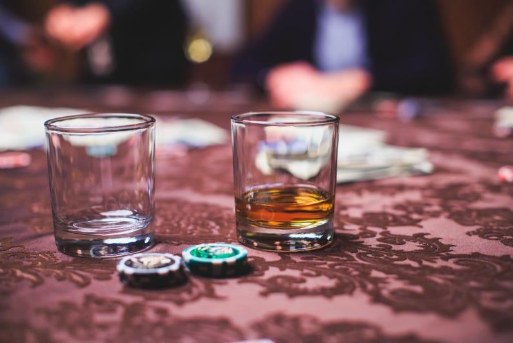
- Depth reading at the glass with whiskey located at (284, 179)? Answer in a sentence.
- The depth of the glass with whiskey located at (284, 179) is 0.568m.
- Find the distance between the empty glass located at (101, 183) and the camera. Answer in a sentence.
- The distance between the camera and the empty glass located at (101, 183) comes out to 0.584m.
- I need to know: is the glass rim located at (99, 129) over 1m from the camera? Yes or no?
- No.
